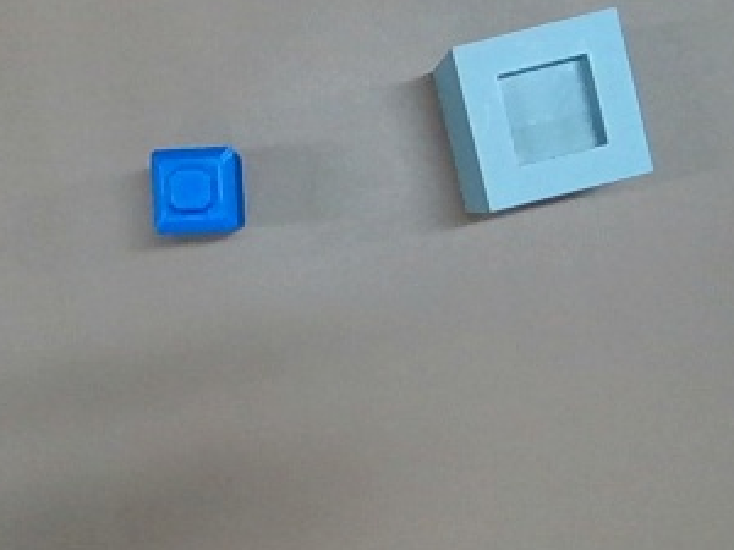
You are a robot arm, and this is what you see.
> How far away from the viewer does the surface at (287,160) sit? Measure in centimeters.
58.0
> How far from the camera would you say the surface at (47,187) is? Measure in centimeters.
57.3
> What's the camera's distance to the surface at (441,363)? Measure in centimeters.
59.1
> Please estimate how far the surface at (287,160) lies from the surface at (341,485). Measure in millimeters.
206
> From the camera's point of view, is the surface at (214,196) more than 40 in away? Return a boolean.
False
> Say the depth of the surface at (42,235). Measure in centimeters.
57.4
